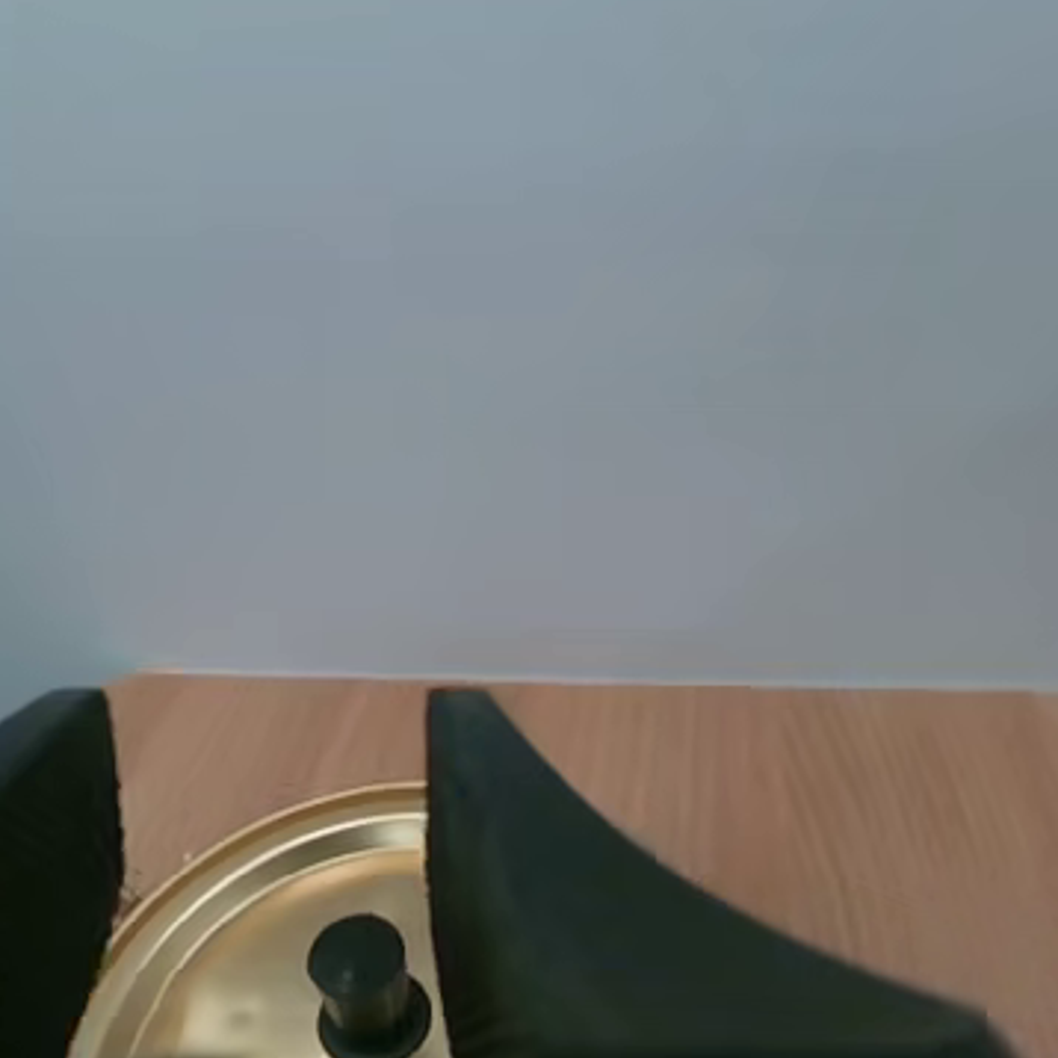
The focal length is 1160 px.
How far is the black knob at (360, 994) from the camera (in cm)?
27.7
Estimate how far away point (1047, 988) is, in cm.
33.1
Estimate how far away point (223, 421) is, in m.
0.471
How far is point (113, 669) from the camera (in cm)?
56.6
